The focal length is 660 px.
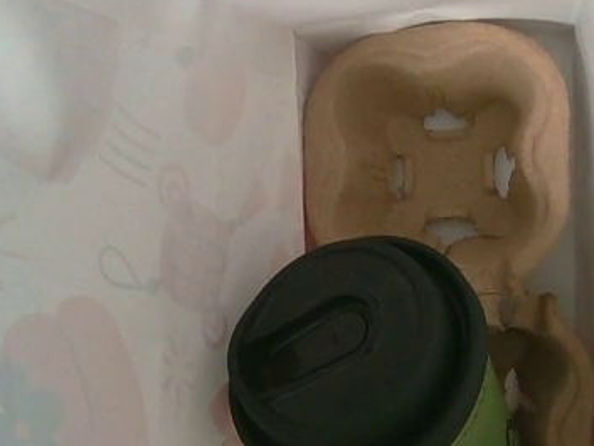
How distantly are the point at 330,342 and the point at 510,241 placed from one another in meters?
0.097

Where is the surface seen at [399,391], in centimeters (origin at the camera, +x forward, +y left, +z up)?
(19.1, -3.0, -4.9)

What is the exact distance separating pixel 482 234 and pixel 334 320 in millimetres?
100

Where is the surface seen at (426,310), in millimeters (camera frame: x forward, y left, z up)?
(197, -39, -26)

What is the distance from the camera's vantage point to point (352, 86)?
0.918 ft

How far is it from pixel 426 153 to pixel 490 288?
0.222 feet

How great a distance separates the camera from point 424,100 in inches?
11.15

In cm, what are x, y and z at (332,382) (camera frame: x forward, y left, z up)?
(20.0, -1.1, -4.9)

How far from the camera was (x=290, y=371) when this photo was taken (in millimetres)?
209

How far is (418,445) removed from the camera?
0.191 m

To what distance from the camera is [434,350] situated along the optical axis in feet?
0.629

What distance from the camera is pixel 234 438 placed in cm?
22.1

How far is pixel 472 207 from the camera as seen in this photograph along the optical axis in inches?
11.22

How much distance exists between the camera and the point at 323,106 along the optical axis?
282mm

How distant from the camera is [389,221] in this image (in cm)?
30.0
